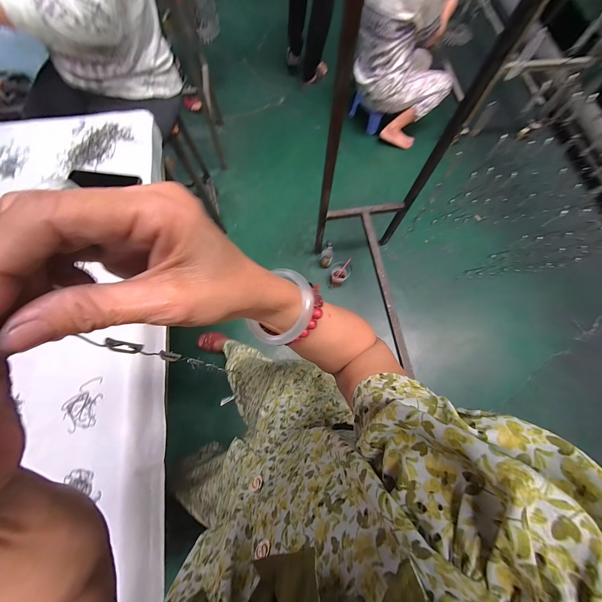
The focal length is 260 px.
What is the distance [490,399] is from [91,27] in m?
1.902

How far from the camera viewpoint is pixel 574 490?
0.130 metres

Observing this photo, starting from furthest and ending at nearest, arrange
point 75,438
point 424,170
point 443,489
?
point 424,170 → point 75,438 → point 443,489

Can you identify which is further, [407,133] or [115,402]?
[407,133]

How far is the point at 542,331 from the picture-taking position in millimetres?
1213

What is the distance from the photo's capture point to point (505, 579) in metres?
0.109

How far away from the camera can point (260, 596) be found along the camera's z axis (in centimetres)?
20.5

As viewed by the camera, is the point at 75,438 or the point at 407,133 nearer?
the point at 75,438

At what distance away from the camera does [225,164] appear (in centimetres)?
162.8

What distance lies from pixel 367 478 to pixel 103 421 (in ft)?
1.574

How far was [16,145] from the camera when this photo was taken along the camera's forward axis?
0.651 meters

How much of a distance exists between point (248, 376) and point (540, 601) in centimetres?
59.7

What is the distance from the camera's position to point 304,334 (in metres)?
0.216

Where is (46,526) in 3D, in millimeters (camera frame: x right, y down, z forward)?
(-169, 149, 171)

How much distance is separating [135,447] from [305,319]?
1.432 ft

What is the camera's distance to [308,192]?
1.635 metres

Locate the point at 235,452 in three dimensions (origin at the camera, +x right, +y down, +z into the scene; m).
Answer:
(-0.107, 0.248, 0.422)

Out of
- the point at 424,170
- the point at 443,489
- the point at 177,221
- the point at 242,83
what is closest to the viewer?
the point at 177,221

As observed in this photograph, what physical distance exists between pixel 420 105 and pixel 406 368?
4.697 feet

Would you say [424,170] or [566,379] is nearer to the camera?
[424,170]

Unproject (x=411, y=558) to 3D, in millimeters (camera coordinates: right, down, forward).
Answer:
(58, 135, 135)

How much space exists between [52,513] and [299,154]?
5.943 feet

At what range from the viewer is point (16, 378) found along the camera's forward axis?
45.3 cm
